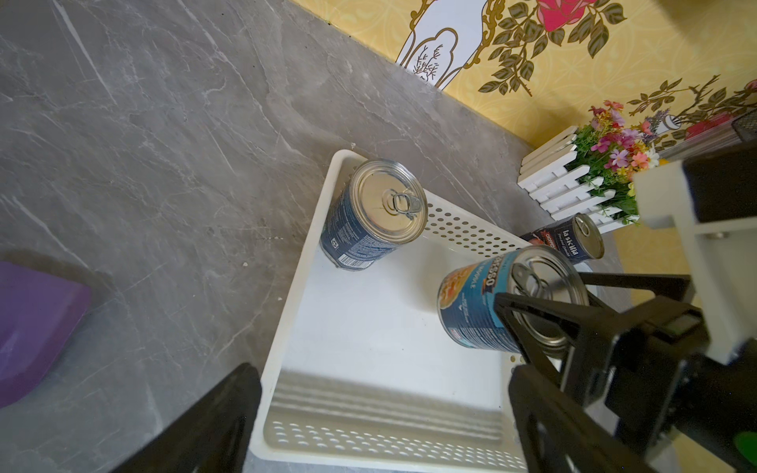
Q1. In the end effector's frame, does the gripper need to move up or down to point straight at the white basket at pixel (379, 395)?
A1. Down

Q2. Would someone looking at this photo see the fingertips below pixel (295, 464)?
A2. Nope

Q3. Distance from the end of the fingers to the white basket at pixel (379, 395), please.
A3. 241 millimeters

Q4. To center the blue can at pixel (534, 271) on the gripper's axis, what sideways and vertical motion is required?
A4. Right by 128 millimeters, down by 40 millimeters

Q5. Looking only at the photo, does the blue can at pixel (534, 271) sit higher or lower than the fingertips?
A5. Higher

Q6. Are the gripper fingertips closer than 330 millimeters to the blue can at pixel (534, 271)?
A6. Yep

